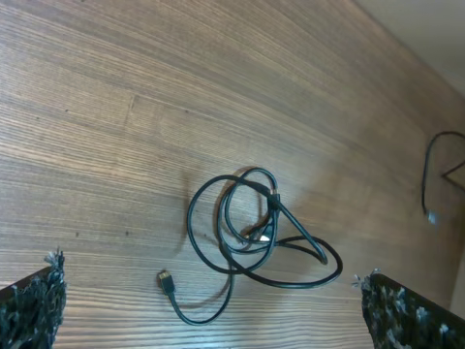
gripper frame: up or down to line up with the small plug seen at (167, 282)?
down
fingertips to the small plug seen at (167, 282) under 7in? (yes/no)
no
